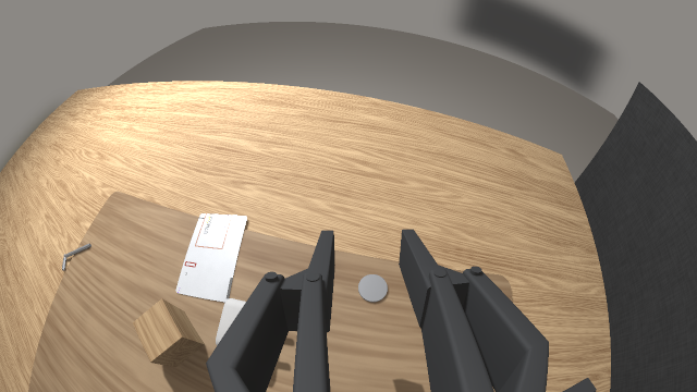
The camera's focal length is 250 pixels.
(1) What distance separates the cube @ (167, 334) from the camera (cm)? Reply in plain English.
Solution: Somewhere near 12.3 cm.
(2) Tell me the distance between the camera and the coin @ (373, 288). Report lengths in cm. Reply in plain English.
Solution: About 19.1 cm.
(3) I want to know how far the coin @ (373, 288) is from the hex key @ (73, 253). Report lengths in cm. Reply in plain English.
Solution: Close to 35.7 cm.
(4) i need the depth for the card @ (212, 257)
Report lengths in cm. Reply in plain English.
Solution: The depth is 20.0 cm.
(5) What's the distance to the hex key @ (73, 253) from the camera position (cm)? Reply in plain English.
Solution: 17.2 cm, roughly.
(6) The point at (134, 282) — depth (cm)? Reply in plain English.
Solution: It's roughly 17.3 cm from the lens.
